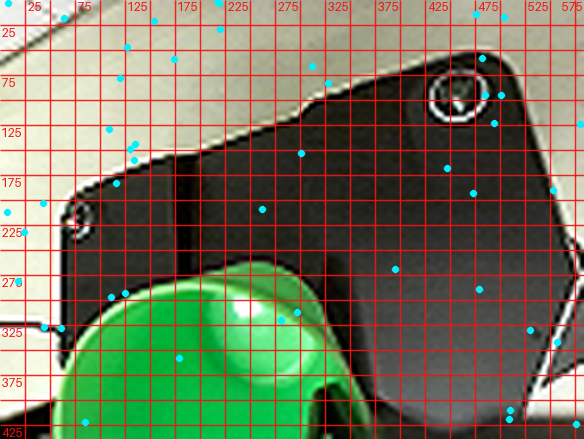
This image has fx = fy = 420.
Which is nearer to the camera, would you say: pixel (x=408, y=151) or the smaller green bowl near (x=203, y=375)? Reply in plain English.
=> That would be the smaller green bowl near (x=203, y=375).
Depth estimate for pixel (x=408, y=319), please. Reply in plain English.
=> Around 16.0 inches.
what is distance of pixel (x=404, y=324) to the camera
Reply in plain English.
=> I'd estimate 16.0 inches.
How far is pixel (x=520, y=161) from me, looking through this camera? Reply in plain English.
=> It's roughly 15.6 inches from the lens.
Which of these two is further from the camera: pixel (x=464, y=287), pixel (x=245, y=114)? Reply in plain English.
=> The more distant is pixel (x=245, y=114).
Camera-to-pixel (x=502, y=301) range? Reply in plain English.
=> Approximately 15.0 inches.
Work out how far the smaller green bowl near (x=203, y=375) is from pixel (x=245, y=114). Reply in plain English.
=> Around 28.8 inches, point to point.
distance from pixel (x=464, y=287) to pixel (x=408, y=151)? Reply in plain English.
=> They're about 5.7 inches apart.
